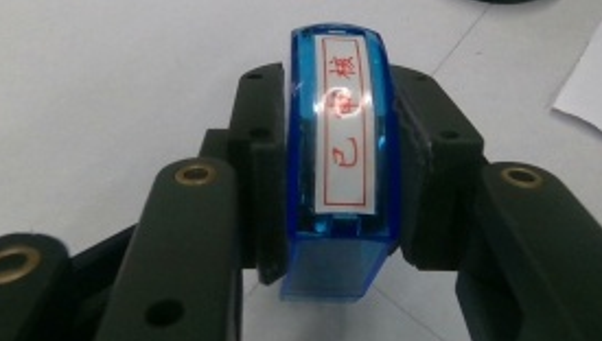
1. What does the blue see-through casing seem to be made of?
Translucent plastic.
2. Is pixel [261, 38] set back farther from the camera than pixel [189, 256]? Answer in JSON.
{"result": true}
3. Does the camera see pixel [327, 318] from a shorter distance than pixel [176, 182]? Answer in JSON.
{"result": false}
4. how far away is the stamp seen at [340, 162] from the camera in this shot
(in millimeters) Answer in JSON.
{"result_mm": 89}
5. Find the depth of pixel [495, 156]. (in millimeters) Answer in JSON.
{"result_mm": 157}
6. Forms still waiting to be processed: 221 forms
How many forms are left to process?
There are 221 forms left to process.
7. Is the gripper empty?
No, it's holding something.
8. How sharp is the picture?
Slightly soft and grainy.
